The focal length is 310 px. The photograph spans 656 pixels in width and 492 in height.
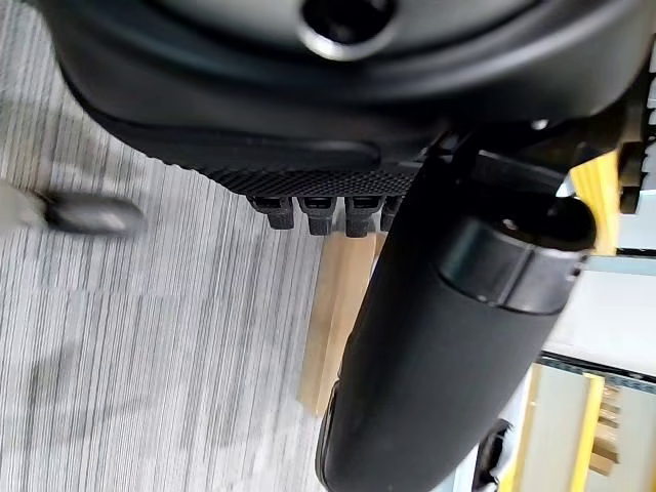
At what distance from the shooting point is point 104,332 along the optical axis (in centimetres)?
56.7

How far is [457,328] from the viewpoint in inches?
2.49

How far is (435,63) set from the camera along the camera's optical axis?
0.04 m

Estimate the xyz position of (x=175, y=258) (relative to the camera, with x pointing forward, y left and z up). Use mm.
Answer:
(638, 345, 1)

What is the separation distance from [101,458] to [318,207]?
75.3cm

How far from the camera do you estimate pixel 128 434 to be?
62.2 cm

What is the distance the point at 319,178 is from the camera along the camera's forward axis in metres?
0.09

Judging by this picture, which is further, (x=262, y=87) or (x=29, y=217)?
(x=29, y=217)

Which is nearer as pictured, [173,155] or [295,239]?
[173,155]

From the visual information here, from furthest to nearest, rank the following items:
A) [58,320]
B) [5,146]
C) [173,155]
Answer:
[58,320]
[5,146]
[173,155]

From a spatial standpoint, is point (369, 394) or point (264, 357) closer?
point (369, 394)

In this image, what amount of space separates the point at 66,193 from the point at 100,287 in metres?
0.17

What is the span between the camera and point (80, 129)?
19.55 inches

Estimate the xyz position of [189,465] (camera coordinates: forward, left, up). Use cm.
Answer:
(73.0, 36.3, -48.4)

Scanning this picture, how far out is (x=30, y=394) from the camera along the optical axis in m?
0.50

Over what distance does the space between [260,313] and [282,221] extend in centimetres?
69.4

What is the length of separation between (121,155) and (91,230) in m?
0.14

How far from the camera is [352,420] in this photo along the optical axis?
0.08 m

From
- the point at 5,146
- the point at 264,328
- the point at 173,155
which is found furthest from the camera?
the point at 264,328

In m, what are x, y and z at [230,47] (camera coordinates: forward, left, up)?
(0.043, 0.016, 0.029)

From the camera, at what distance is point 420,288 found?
0.06 meters

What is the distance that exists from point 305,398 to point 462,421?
35.17 inches

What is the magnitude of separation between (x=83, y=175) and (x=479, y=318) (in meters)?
0.66
